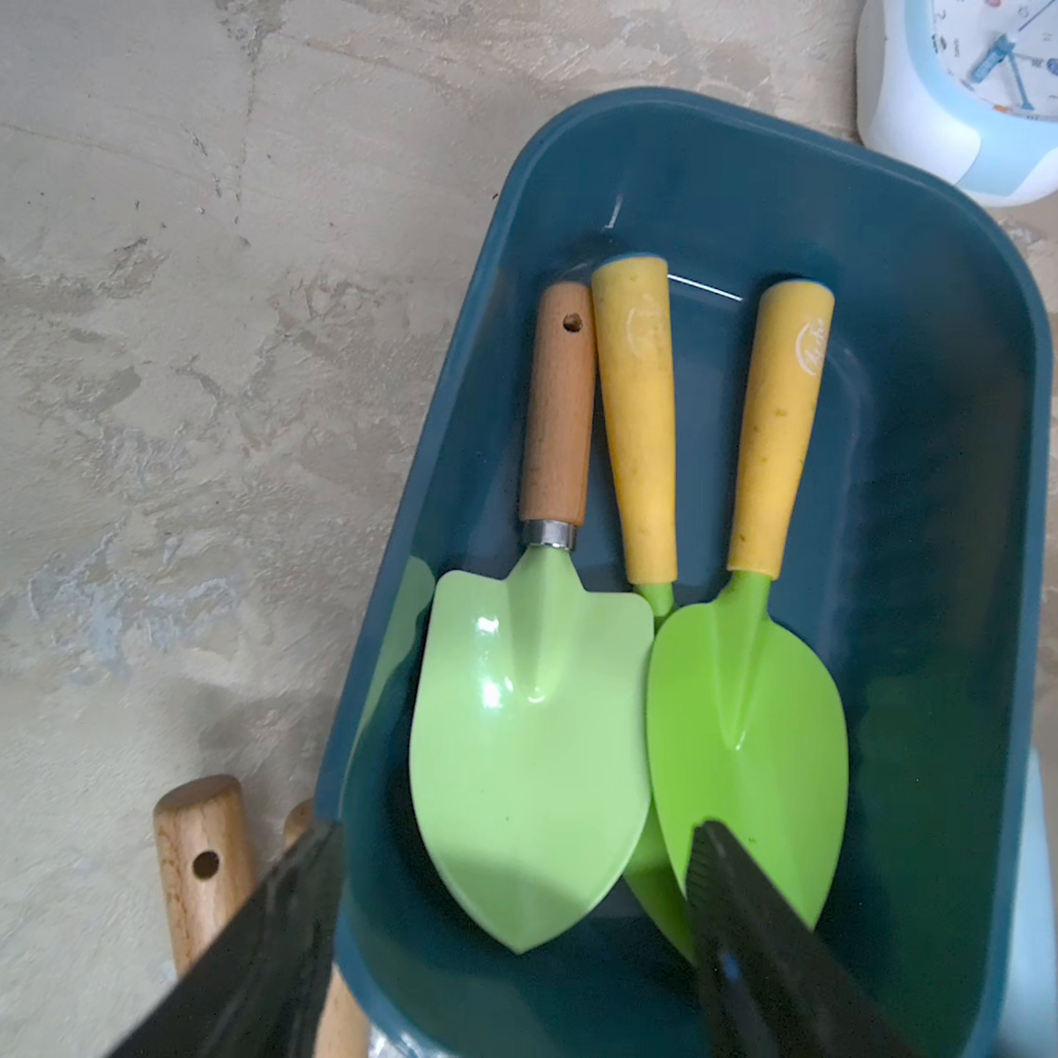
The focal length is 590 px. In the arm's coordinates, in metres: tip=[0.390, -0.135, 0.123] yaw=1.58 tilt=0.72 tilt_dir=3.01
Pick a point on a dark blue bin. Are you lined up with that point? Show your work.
Dark blue bin: at (906, 589)
Going straight down, the gripper lands at: (499, 775)
Error right in the image ~ 0.129 m
Error up in the image ~ 0.049 m
Image right, in the arm's axes = (cos(yaw), sin(yaw)) = (cos(1.58), sin(1.58)) = (-0.009, 1.000)
Image up, in the arm's axes = (-sin(yaw), cos(yaw)) = (-1.000, -0.009)
Move = error right * image right + error up * image up = 0.129 * (-0.009, 1.000) + 0.049 * (-1.000, -0.009) = (-0.050, 0.129) m
New position = tip + move = (0.390, -0.135) + (-0.050, 0.129) = (0.340, -0.006) m
Length of the move = sqrt((-0.050)**2 + 0.129**2) = 0.138 m
Lined up (within 0.02 m)? 0.138 >= 0.02, so no
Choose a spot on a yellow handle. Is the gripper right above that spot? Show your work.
Yellow handle: at (789, 350)
Going straight down, the gripper lands at: (499, 775)
Error right in the image ~ 0.100 m
Error up in the image ~ 0.126 m
Image right, in the arm's axes = (cos(yaw), sin(yaw)) = (cos(1.58), sin(1.58)) = (-0.009, 1.000)
Image up, in the arm's axes = (-sin(yaw), cos(yaw)) = (-1.000, -0.009)
Move = error right * image right + error up * image up = 0.100 * (-0.009, 1.000) + 0.126 * (-1.000, -0.009) = (-0.127, 0.099) m
New position = tip + move = (0.390, -0.135) + (-0.127, 0.099) = (0.263, -0.036) m
Length of the move = sqrt((-0.127)**2 + 0.099**2) = 0.161 m
Lined up (within 0.02 m)? 0.161 >= 0.02, so no
